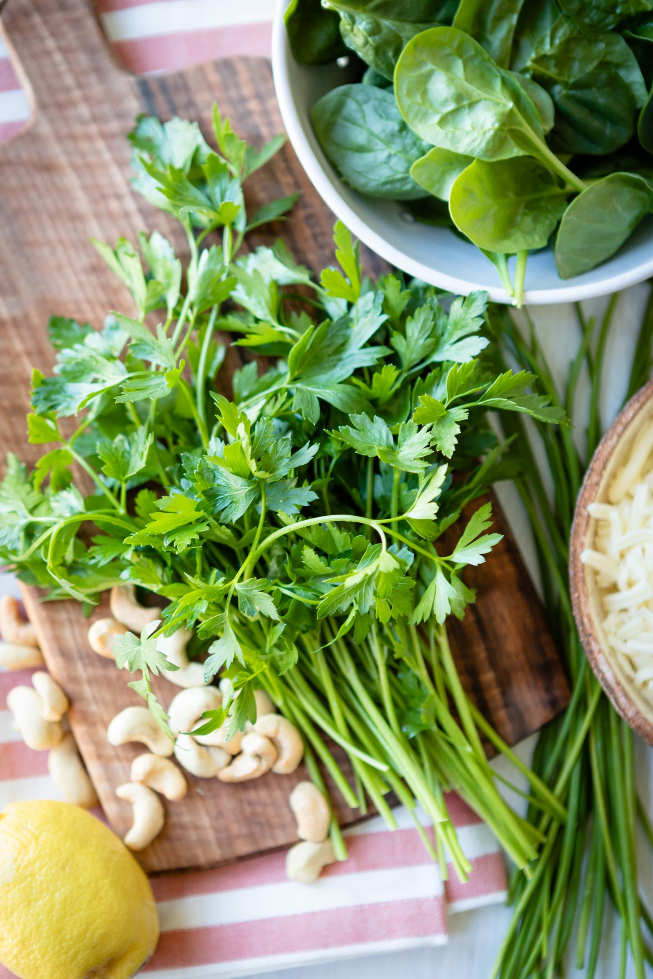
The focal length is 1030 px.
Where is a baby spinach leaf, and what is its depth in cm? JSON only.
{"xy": [463, 98], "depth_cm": 37.3}
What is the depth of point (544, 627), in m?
0.468
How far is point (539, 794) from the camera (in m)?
0.457
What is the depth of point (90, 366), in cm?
41.1
